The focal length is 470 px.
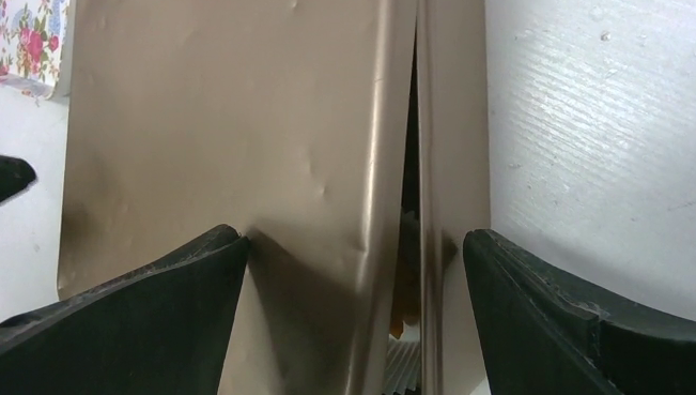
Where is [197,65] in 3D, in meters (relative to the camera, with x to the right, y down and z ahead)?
(-0.054, -0.047, 0.166)

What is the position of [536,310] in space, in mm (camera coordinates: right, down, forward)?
(39, 23, 95)

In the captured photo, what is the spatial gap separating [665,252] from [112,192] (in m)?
0.210

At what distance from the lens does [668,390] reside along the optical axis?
0.178ft

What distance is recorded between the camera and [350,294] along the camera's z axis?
12.6cm

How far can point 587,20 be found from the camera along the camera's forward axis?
0.519 feet

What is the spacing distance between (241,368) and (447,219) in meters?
0.080

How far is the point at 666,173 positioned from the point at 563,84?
0.149ft

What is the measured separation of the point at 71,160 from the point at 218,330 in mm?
141

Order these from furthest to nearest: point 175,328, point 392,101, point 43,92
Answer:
point 43,92 → point 392,101 → point 175,328

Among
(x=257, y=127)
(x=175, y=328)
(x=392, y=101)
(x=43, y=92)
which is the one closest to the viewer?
(x=175, y=328)

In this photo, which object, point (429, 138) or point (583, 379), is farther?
point (429, 138)

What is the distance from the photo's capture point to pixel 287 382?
138 mm

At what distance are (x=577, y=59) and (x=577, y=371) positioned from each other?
0.402 feet

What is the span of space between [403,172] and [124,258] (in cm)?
12.7

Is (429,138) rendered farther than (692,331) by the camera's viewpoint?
Yes

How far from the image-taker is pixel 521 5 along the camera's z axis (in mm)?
170

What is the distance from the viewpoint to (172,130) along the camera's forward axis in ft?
0.568

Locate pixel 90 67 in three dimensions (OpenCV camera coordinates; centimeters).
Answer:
(-11.7, -5.9, 21.0)

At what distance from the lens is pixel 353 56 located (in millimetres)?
128

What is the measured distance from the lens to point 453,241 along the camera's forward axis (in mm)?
147

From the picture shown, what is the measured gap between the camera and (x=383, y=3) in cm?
12.3

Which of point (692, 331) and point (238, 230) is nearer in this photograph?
point (692, 331)
